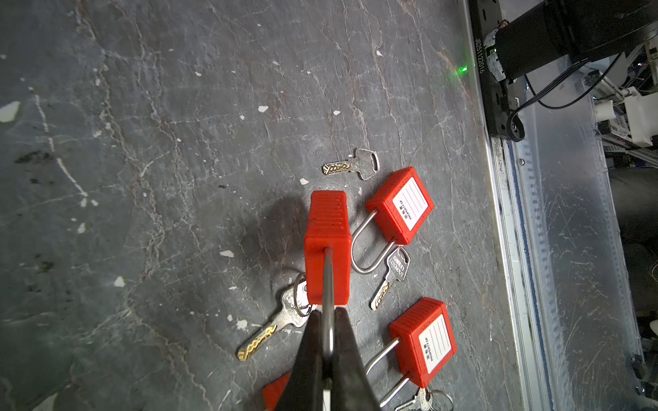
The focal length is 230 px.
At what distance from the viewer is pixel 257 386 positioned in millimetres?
126

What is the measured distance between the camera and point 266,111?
0.148 m

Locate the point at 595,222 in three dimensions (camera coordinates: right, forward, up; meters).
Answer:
(0.537, 0.463, -0.053)

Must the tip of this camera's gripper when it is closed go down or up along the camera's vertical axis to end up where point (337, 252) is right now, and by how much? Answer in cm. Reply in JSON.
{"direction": "up", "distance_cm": 2.7}

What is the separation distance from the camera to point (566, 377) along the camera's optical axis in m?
0.311

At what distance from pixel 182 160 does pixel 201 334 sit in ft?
0.276

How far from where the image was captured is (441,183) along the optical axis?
231 mm

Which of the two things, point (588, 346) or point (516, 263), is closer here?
point (516, 263)

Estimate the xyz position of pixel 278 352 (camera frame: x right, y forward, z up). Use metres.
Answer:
(-0.029, 0.133, -0.085)

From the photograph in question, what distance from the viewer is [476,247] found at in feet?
0.817

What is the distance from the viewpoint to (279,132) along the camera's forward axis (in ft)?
0.495

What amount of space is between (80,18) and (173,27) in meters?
0.038

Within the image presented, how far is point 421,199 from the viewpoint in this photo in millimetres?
183

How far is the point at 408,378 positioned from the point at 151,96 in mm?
231

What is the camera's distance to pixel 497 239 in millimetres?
276

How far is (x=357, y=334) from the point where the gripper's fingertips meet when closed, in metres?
0.081

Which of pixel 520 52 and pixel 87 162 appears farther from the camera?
pixel 520 52

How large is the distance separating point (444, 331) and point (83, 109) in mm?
251

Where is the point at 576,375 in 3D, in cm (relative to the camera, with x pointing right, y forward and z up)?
(35.2, 32.7, -24.1)

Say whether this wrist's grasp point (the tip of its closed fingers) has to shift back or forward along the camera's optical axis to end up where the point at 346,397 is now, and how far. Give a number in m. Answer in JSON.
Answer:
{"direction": "back", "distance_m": 0.036}

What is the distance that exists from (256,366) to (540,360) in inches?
14.19

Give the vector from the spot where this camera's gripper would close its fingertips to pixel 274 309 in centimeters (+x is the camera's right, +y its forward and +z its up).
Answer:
(-3.1, 4.1, -1.2)

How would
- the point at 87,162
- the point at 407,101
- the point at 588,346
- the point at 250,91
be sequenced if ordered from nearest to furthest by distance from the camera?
the point at 87,162 → the point at 250,91 → the point at 407,101 → the point at 588,346

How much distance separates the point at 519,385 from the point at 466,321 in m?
0.121

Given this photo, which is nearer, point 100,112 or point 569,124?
point 100,112

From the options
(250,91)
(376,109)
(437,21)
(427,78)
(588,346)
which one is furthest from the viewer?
(588,346)

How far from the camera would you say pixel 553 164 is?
38.4cm
